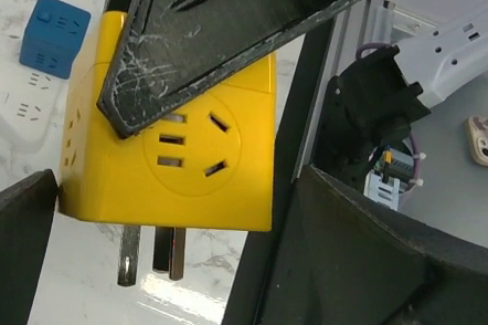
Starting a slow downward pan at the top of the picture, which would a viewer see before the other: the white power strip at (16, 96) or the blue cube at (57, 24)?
the blue cube
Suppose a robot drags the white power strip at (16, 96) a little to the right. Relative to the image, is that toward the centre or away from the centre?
toward the centre
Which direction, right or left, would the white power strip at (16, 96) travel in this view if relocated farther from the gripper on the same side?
left
